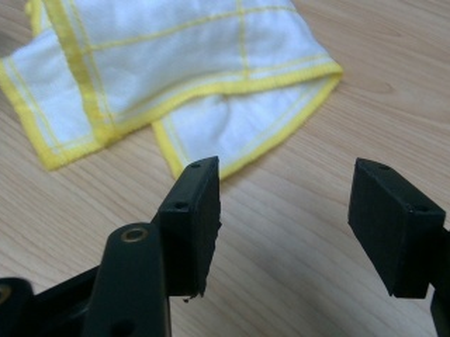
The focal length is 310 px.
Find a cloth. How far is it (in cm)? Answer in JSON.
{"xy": [215, 70], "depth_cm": 17.8}
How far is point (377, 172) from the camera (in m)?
0.091
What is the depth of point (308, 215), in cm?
15.4
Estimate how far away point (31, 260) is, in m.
0.138
